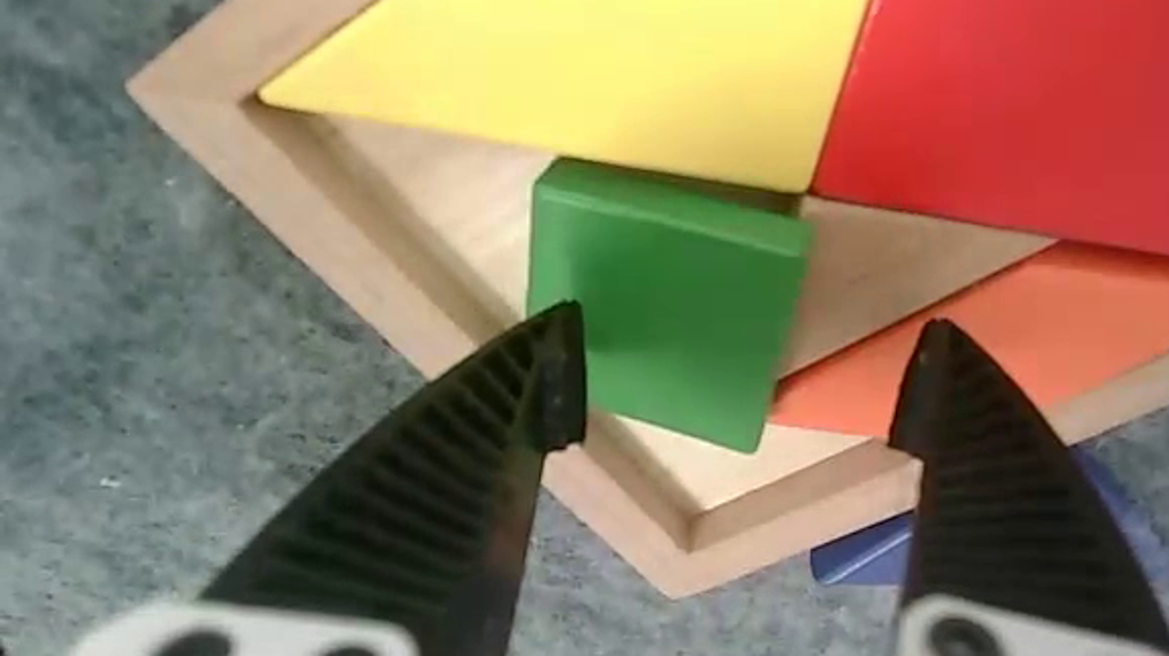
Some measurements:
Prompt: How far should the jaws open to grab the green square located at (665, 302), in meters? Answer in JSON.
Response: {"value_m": 0.037}

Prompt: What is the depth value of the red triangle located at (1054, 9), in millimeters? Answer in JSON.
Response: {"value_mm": 109}

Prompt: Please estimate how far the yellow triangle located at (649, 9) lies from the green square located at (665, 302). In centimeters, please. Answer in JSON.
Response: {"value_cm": 4.1}

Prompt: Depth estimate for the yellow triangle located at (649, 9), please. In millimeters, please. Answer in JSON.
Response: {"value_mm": 112}

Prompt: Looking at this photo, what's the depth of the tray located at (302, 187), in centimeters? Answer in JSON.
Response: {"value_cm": 12.5}

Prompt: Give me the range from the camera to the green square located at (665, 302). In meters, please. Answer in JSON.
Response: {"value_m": 0.127}

